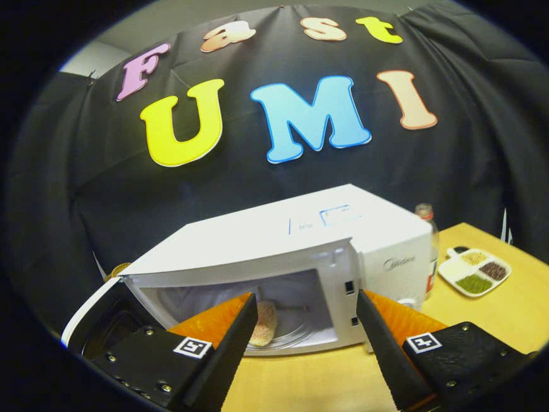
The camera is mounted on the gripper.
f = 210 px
Input: The white microwave at (x=290, y=244) — depth?
[A] 7.7 inches
[B] 3.6 inches
Output: [A]
Input: depth of pixel (x=185, y=334)
[A] 3.1 inches
[B] 2.1 inches
[C] 1.5 inches
Output: [A]
Input: Pixel (x=402, y=221) and pixel (x=173, y=139): which is further from the camera?
[A] pixel (x=402, y=221)
[B] pixel (x=173, y=139)
Output: [B]
Input: Report the depth value at pixel (x=412, y=161).
[A] 21.4 inches
[B] 44.3 inches
[C] 10.3 inches
[D] 5.0 inches
Output: [A]
